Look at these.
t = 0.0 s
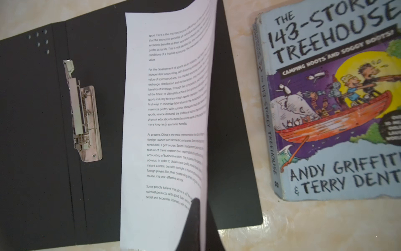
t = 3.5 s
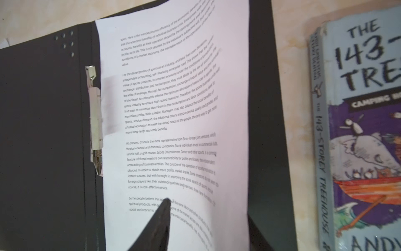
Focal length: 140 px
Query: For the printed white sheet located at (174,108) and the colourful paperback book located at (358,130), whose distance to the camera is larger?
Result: printed white sheet
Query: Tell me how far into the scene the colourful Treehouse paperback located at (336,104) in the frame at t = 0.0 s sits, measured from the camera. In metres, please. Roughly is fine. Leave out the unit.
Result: 0.14
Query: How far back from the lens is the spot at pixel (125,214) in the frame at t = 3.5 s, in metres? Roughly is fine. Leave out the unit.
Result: 0.17
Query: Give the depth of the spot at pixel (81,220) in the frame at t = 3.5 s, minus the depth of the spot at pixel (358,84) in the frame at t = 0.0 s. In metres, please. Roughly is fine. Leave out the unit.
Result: 0.05
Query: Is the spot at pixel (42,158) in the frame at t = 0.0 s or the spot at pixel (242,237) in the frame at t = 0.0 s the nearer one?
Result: spot at pixel (242,237) in the frame at t = 0.0 s
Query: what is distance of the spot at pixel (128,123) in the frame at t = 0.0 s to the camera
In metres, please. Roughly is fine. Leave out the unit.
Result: 0.19
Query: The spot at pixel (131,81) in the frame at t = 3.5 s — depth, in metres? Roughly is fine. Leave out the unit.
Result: 0.18
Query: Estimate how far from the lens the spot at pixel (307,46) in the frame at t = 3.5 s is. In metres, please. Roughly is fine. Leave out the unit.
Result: 0.14
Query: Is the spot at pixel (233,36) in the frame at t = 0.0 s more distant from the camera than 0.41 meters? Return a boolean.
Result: false
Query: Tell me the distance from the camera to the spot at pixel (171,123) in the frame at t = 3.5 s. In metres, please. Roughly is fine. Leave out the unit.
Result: 0.17
